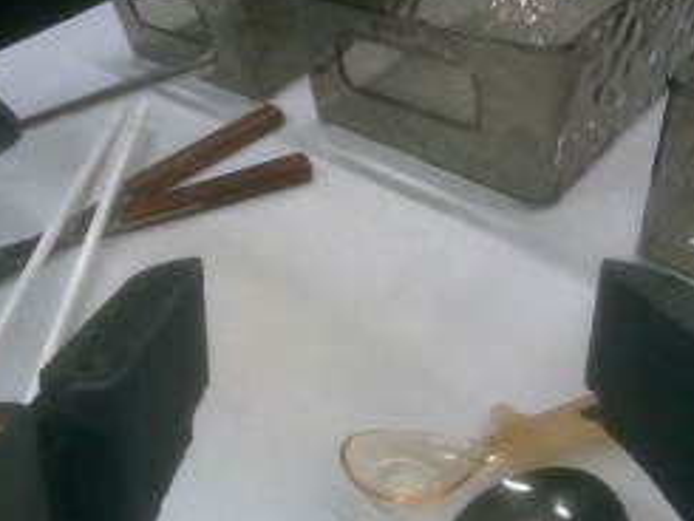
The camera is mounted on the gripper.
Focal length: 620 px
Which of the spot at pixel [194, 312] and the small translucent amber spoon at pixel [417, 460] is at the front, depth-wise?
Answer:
the spot at pixel [194, 312]
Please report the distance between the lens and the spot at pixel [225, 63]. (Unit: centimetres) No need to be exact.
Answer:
38 centimetres
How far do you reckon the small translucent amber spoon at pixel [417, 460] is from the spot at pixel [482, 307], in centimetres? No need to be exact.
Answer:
7 centimetres
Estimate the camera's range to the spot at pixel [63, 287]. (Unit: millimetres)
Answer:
287 millimetres
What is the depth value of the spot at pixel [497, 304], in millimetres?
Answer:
241 millimetres
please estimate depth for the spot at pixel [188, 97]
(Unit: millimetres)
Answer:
399 millimetres
